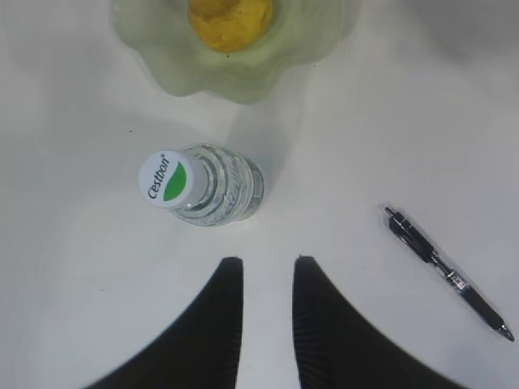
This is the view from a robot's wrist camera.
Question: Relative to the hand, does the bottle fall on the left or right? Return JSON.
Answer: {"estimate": "left"}

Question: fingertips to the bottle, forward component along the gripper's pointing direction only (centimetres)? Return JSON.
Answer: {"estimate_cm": 10.8}

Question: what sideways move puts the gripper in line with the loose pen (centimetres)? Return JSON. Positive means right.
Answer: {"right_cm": 15.6}

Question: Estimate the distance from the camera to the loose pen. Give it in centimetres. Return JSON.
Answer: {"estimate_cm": 34.1}

